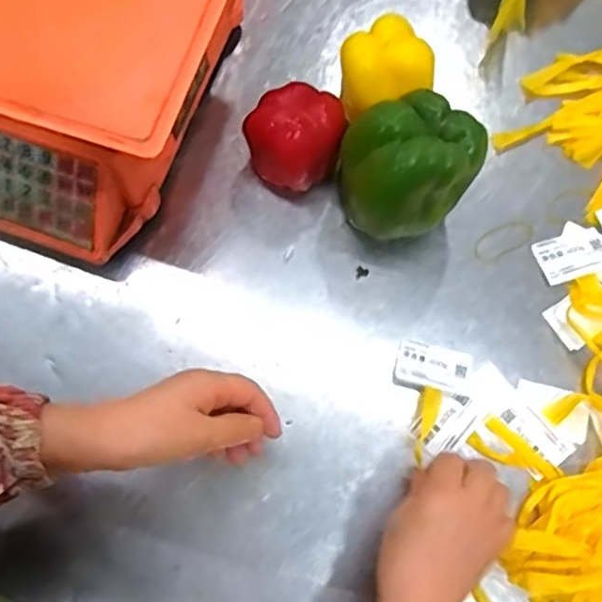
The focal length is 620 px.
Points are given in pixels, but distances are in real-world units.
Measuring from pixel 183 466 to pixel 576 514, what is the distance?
304mm

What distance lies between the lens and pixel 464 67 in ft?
1.953

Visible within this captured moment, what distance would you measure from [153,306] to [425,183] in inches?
9.46

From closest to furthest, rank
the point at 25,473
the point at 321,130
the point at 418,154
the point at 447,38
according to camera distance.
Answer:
the point at 25,473
the point at 418,154
the point at 321,130
the point at 447,38

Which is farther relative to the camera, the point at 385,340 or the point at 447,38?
the point at 447,38

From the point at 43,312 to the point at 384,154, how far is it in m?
0.302

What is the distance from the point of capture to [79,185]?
0.480 m

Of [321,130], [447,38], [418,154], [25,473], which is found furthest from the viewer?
[447,38]

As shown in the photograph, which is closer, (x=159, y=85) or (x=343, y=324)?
(x=159, y=85)

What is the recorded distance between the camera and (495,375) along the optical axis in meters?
0.507

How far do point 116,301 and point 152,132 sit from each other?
156 millimetres

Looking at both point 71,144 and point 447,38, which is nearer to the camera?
point 71,144

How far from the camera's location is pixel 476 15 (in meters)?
0.611

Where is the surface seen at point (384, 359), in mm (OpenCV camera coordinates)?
(69, 50, 512)

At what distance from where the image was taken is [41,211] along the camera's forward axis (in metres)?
0.497

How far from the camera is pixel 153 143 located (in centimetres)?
43.1

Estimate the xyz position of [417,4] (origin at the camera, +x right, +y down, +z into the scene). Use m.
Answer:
(0.110, -0.279, 0.616)

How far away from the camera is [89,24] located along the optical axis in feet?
1.575

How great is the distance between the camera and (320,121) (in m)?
0.499

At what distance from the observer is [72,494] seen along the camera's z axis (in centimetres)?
47.1

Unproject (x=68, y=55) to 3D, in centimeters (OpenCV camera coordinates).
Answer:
(-16.9, -17.7, 47.2)

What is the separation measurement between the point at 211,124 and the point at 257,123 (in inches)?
3.36

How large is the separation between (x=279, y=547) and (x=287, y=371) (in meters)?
0.139
